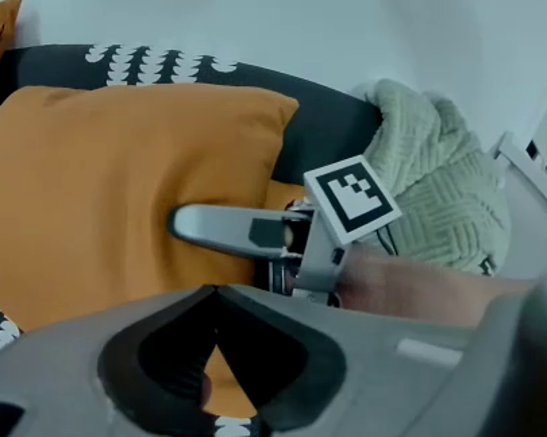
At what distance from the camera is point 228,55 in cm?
31.4

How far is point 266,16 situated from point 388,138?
0.318m

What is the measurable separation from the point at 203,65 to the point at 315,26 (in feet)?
0.751

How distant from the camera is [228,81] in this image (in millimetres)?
306

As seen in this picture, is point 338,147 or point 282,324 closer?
point 282,324

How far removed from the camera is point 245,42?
0.300 meters

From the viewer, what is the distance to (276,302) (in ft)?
0.312

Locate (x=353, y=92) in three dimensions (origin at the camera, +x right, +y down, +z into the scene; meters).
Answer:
(0.186, -0.263, 0.397)

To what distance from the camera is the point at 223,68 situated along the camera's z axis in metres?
0.300

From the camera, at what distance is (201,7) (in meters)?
0.237

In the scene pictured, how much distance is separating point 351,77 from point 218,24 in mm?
290

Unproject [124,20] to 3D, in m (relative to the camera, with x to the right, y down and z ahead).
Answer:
(-0.264, -0.386, 0.212)

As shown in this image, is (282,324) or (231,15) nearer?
(282,324)

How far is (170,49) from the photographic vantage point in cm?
27.7

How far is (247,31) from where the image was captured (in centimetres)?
28.6

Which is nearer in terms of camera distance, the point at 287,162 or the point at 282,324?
the point at 282,324

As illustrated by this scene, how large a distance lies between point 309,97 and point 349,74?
0.373ft

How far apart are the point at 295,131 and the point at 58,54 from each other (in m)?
0.541

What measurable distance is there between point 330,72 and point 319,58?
0.120 ft

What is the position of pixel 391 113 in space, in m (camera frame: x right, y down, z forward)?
(0.234, -0.188, 0.353)

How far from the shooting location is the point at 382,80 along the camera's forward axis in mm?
375
